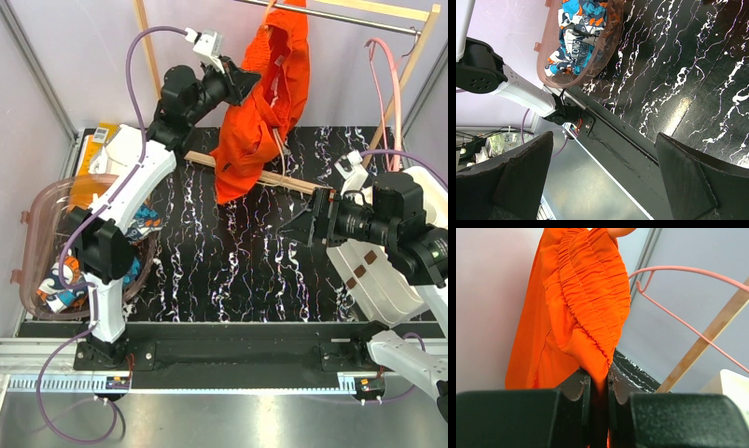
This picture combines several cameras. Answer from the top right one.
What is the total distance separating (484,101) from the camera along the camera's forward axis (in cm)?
74.0

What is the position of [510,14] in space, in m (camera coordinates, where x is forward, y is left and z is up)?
(0.655, 0.346, 0.362)

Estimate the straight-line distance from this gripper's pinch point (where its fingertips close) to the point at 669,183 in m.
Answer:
0.061

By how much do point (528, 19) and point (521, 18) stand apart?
0.028m

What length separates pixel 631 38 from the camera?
547 mm

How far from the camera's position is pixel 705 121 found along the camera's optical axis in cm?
39.2

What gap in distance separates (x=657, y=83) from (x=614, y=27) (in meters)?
0.200

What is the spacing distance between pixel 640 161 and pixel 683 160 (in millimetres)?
414

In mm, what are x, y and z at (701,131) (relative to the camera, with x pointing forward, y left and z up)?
(396, -215, -44)

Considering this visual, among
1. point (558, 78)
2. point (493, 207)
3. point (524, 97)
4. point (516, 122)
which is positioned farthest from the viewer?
point (516, 122)

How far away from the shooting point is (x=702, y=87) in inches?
15.84

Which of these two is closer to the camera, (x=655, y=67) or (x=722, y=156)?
(x=722, y=156)

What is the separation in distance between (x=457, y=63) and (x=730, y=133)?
1.706ft

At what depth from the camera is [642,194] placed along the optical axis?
1.559 ft

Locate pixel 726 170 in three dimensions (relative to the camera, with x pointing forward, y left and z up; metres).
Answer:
(0.070, -0.048, -0.023)

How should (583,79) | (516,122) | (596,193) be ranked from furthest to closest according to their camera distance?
(516,122), (596,193), (583,79)

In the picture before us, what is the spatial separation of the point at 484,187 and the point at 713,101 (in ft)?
1.407

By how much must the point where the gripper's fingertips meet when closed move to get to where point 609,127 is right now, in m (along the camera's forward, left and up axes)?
(0.426, -0.019, -0.029)

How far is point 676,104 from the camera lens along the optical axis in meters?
0.438

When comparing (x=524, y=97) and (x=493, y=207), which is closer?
(x=493, y=207)

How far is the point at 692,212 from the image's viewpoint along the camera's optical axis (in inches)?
3.32

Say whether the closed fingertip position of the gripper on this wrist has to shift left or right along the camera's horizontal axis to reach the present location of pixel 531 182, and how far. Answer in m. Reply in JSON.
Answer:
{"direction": "left", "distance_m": 0.042}

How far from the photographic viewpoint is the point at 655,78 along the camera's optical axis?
0.482 meters

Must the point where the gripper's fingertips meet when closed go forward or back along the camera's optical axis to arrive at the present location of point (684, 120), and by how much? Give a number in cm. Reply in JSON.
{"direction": "forward", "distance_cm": 27.3}

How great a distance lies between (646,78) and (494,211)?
1.570ft

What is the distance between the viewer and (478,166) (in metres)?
0.079

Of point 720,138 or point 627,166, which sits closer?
point 720,138
